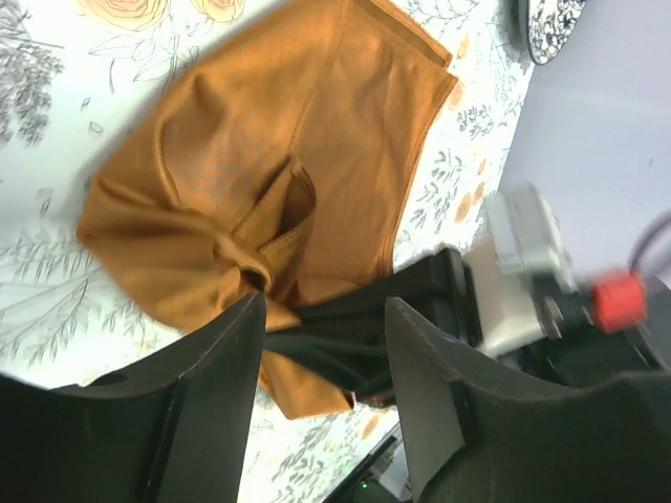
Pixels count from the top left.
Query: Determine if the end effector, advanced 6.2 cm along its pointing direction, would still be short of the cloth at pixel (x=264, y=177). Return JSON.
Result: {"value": true}
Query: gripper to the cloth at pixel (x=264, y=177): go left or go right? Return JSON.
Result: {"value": "left"}
